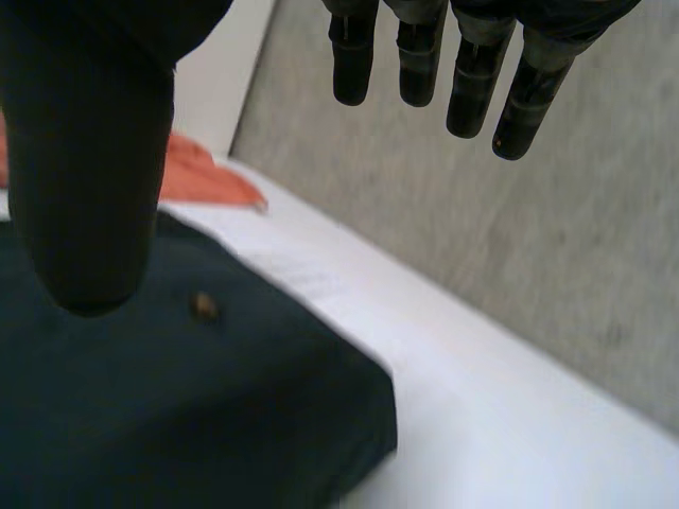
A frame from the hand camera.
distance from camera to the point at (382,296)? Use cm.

53.3 centimetres

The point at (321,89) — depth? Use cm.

77.8 centimetres

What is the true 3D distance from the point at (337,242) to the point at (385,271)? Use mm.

94 millimetres

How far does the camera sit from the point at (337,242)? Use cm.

67.0 centimetres

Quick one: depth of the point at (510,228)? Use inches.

23.3 inches

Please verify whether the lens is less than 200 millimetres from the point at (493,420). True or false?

false

